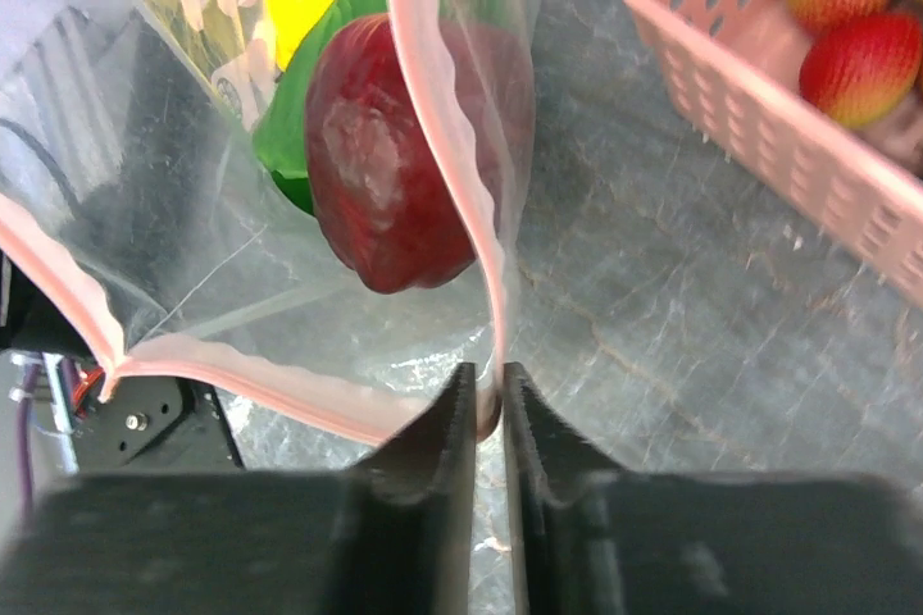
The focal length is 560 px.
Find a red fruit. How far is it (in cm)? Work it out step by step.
Position in the image: (859, 69)
Endpoints: (825, 34), (907, 92)
Apparent size = sqrt((907 - 825)^2 + (92 - 34)^2) = 100 px
Physical size: about 3.4 cm
Depth = focal length * physical size / apparent size = 560 * 3.4 / 100 = 19.0 cm
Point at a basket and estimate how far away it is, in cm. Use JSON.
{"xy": [731, 86], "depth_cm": 16.3}
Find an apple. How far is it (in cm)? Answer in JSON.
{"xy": [387, 217], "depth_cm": 15.2}
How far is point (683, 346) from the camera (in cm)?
22.8
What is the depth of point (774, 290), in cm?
21.9
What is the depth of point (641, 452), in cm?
22.7
